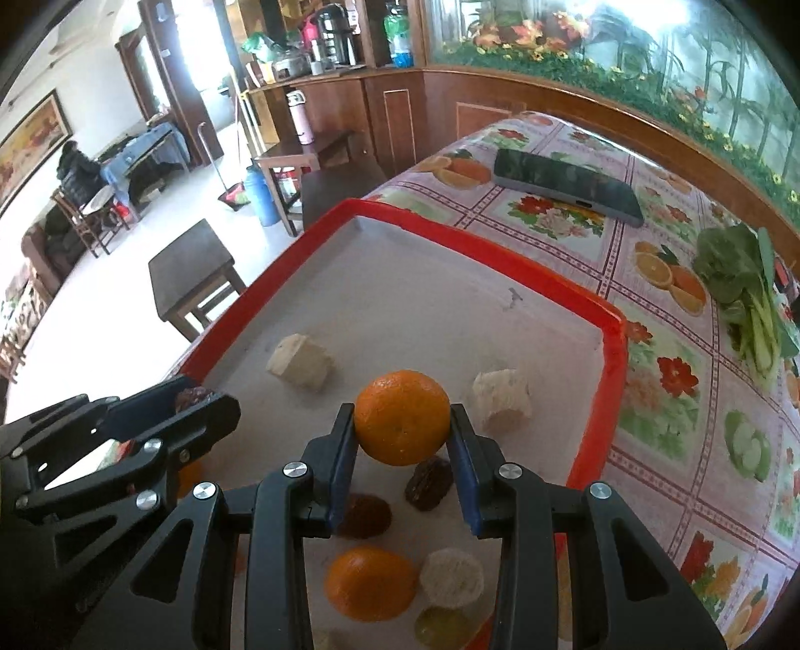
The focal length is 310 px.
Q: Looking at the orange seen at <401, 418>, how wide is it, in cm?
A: about 3 cm
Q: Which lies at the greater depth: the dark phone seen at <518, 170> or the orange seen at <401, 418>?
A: the dark phone
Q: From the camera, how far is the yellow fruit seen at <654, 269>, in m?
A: about 0.19 m
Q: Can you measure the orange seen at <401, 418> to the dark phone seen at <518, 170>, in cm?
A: about 28 cm
